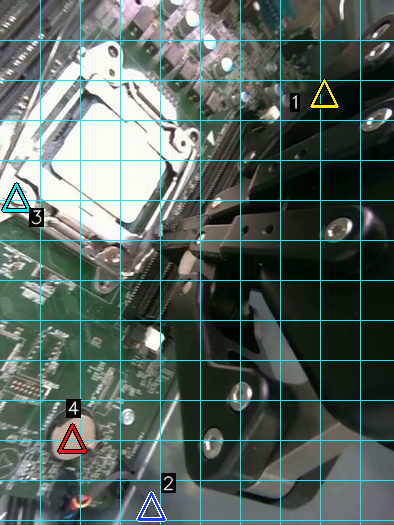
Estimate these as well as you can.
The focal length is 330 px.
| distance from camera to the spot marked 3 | 5 inches |
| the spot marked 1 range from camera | 4 inches |
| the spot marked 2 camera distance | 6 inches |
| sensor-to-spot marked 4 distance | 6 inches |
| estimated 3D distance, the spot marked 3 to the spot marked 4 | 4 inches |
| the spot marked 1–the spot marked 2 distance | 7 inches |
